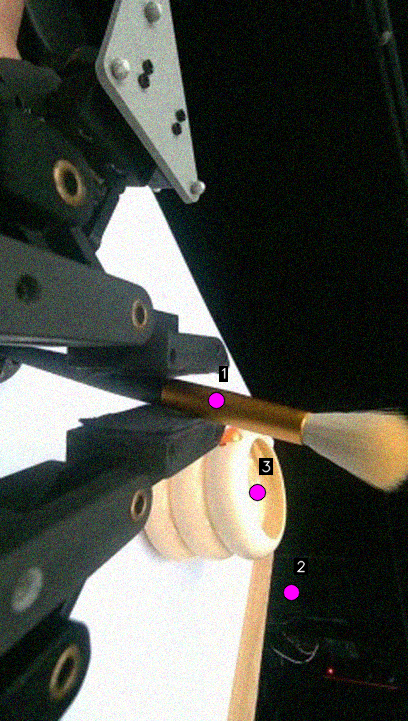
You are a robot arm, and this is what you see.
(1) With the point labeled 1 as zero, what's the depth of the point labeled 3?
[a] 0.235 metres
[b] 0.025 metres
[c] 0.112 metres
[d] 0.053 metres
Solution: [a] 0.235 metres
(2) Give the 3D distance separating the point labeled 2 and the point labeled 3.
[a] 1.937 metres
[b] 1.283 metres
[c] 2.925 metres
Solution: [b] 1.283 metres
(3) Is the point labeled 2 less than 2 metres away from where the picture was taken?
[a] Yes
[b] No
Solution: [a] Yes
